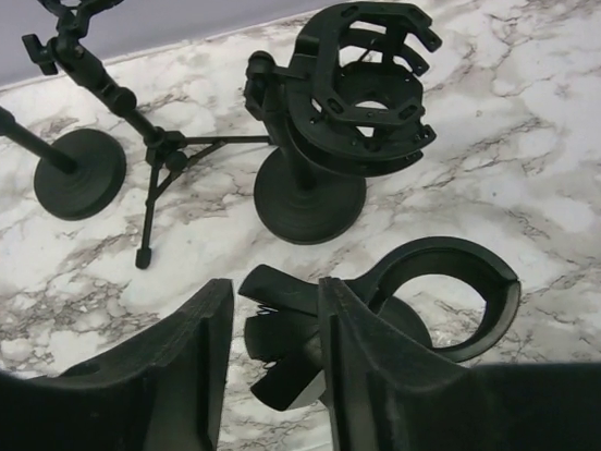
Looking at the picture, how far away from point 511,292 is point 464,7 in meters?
0.42

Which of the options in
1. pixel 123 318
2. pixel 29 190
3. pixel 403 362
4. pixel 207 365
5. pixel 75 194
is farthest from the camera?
pixel 29 190

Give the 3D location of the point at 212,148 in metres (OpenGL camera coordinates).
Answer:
(-0.088, 0.076, -0.426)

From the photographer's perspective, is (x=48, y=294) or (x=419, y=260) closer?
(x=419, y=260)

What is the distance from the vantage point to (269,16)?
1.665ft

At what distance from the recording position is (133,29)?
0.51m

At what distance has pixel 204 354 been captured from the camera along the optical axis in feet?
0.33

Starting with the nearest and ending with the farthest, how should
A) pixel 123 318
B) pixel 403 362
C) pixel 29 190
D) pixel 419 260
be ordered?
pixel 403 362 → pixel 419 260 → pixel 123 318 → pixel 29 190

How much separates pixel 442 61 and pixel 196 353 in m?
0.44

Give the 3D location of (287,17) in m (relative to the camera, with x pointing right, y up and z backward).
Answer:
(-0.015, 0.242, -0.501)

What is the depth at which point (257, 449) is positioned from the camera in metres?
0.36

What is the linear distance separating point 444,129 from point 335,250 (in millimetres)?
160

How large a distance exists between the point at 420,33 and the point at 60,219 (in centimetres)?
42.1

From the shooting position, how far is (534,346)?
0.34 m

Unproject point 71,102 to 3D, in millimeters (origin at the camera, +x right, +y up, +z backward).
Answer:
(-285, 152, -525)

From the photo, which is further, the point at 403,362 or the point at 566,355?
the point at 566,355

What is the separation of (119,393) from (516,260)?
0.38 meters

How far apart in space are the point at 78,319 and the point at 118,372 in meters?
0.42

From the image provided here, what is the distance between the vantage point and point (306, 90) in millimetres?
248

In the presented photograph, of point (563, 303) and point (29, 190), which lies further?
point (29, 190)

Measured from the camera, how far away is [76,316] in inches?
16.99

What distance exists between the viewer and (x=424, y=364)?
2.91 inches

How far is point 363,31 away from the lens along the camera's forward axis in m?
0.27
